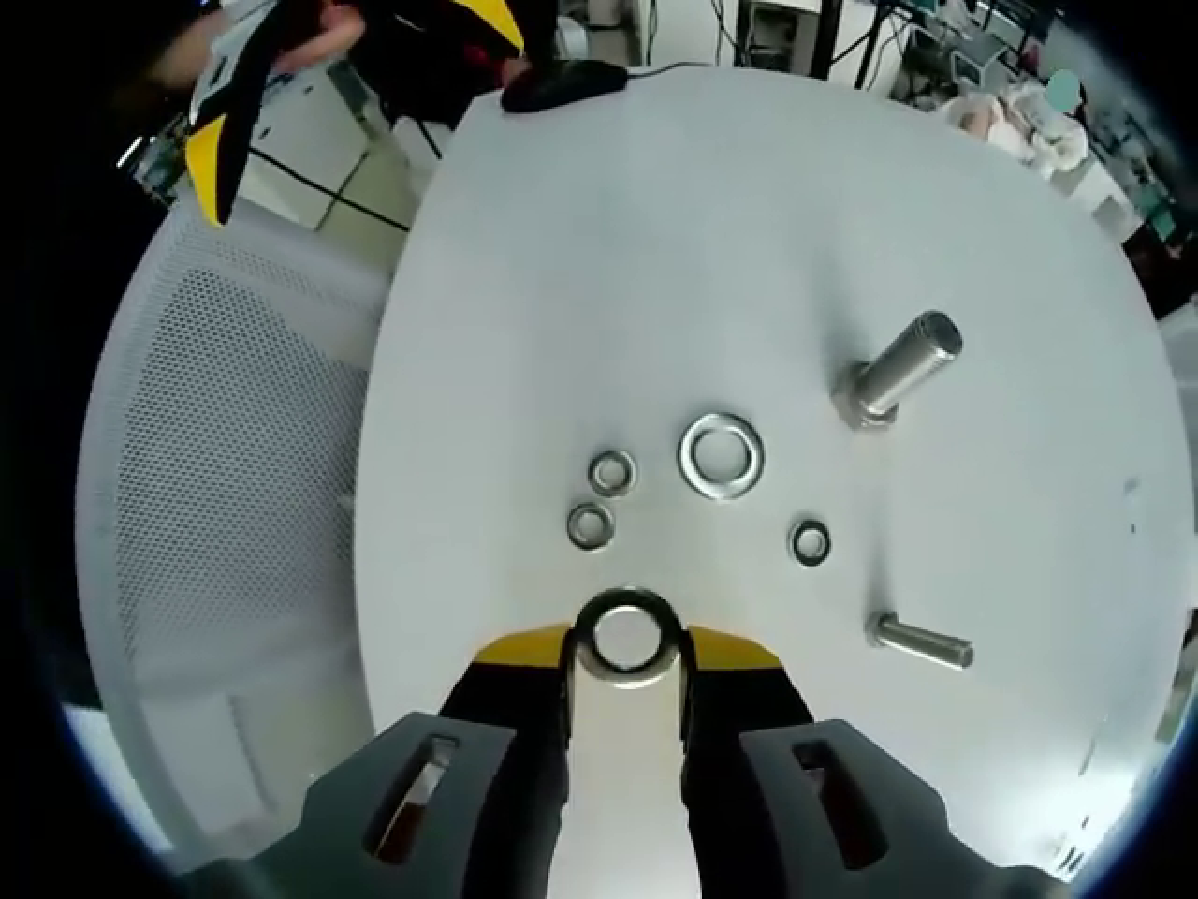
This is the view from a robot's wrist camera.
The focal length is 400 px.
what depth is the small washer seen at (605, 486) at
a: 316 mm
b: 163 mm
b
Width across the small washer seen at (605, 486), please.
19 mm.
